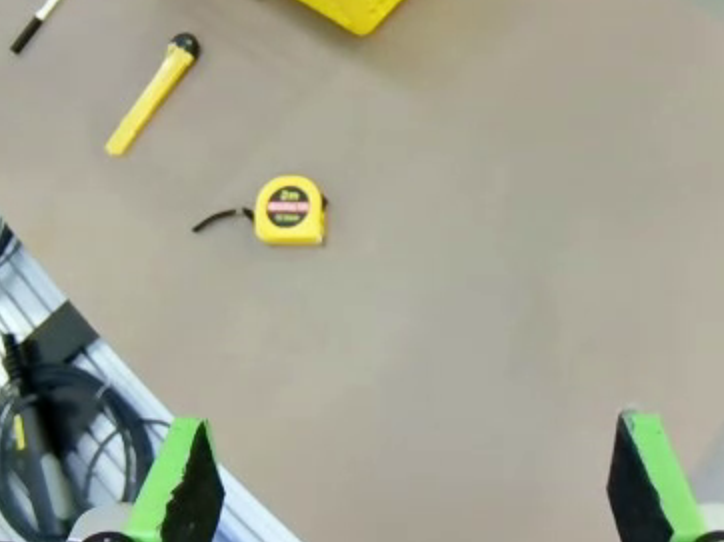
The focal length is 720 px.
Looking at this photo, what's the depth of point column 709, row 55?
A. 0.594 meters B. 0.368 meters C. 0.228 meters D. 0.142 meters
A

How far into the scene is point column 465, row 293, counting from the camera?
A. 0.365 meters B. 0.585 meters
B

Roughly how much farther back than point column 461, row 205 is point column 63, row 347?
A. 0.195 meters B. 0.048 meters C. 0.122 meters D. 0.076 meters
A

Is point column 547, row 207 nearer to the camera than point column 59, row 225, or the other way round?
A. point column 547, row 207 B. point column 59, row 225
A

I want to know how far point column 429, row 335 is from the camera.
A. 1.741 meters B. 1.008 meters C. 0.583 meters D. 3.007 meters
C

